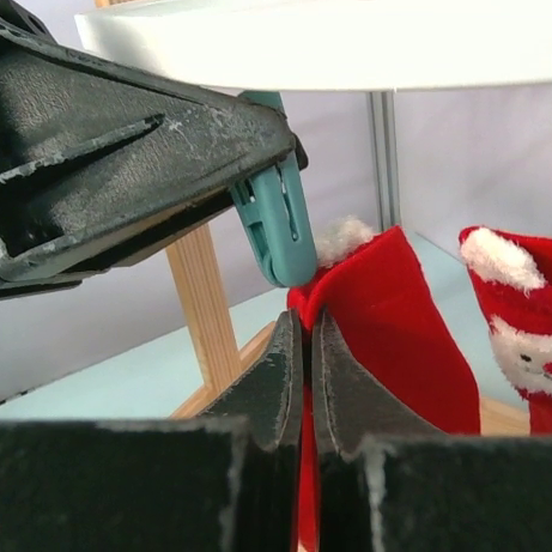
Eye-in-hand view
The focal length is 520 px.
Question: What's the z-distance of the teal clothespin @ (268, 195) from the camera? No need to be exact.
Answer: 15 centimetres

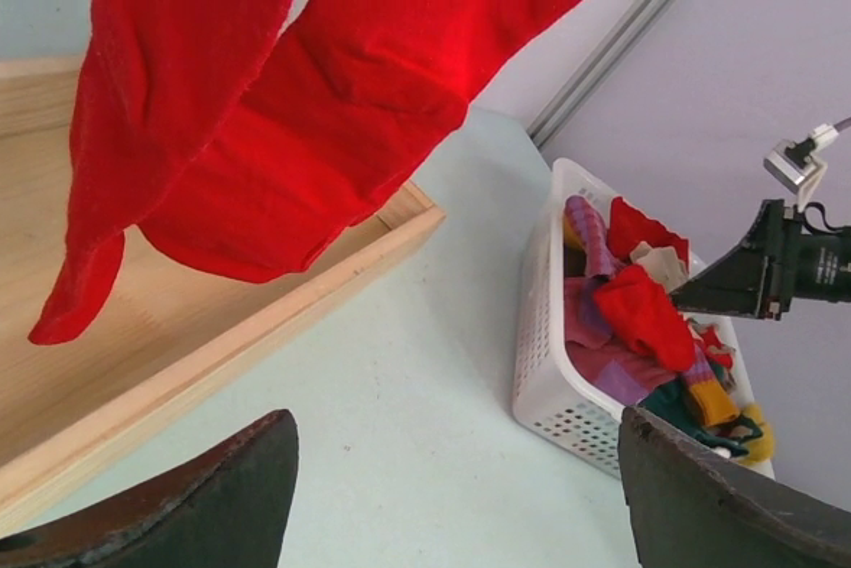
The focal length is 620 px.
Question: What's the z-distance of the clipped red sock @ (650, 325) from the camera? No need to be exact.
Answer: 53 centimetres

